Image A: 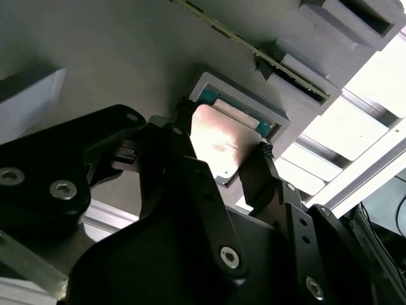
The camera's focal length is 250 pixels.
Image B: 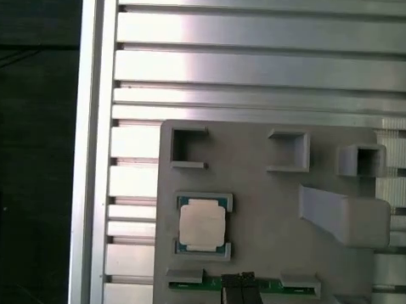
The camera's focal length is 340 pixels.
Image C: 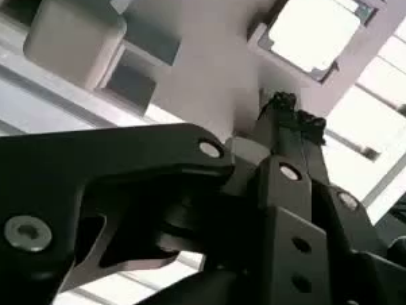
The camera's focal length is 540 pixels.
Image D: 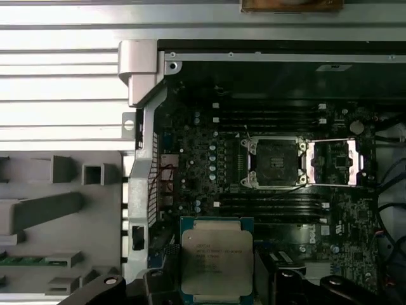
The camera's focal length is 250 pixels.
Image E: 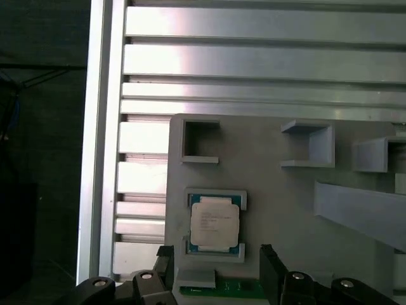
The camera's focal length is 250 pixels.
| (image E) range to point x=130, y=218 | 9.9 inches. |
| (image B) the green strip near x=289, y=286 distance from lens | 12.2 inches. |
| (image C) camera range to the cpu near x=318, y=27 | 12.2 inches. |
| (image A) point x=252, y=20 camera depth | 4.9 inches. |
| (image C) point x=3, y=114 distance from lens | 15.1 inches. |
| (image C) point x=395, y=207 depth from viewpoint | 50.2 inches. |
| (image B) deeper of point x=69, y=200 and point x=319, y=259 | Point x=69, y=200. |
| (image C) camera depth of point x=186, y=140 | 4.5 inches. |
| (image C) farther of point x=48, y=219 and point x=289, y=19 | Point x=289, y=19. |
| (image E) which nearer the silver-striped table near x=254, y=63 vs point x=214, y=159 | Point x=214, y=159. |
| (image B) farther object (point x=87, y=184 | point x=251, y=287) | Point x=87, y=184. |
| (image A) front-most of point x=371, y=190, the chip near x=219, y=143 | The chip near x=219, y=143. |
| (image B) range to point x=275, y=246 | 13.0 inches. |
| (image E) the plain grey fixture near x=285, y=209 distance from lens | 9.4 inches. |
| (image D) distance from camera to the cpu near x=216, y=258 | 5.9 inches. |
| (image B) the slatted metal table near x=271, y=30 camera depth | 13.7 inches. |
